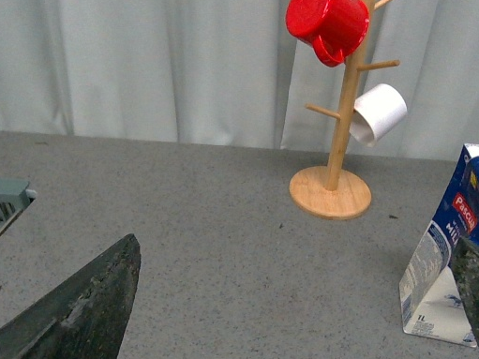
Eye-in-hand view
Q1. As the gripper's camera sees it, which way, up or down, to aim at the red cup?
A1. Up.

Q2. Should you shift left or right to be lined up with the red cup?
A2. Right.

Q3. How far ahead along the tool axis is the red cup from the TCP (millimeters)? No need to be exact.
A3. ~347 mm.

